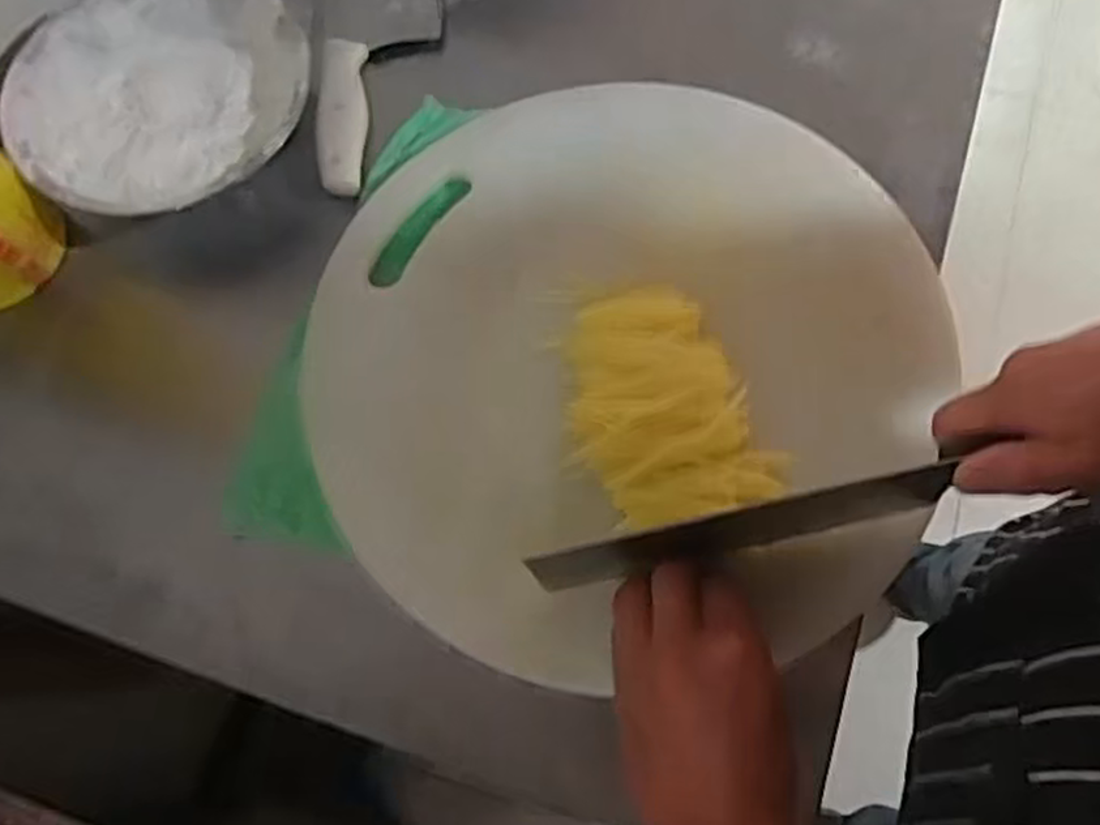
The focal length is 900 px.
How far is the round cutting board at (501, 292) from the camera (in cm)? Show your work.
Edges: (301, 382), (960, 382)
Real size ≈ 38.0 cm
Size in the image = 960 - 301 = 659 px
Depth = focal length · real size / size in the image = 900 · 38.0 / 659 = 51.9 cm
